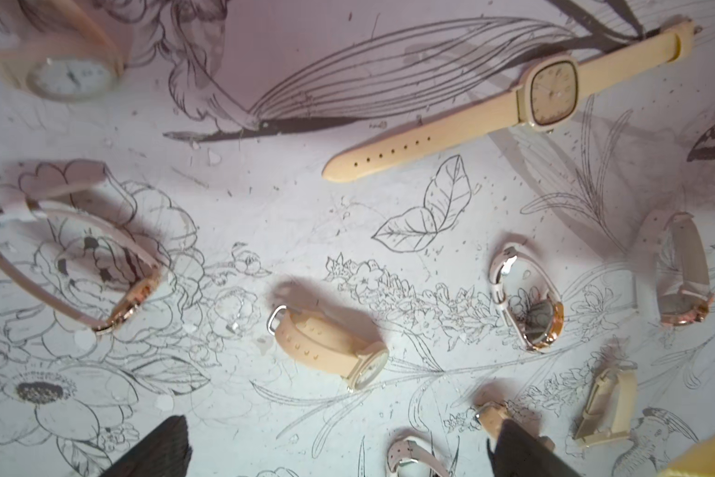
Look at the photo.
**Would you agree or disagree that, from the camera's view, the white watch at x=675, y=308 is not on the gripper's left?
A: agree
B: disagree**
A

**If the two vertical halves of the frame changed places, would the white watch be found to the right of the centre line?
A: yes
B: no**
B

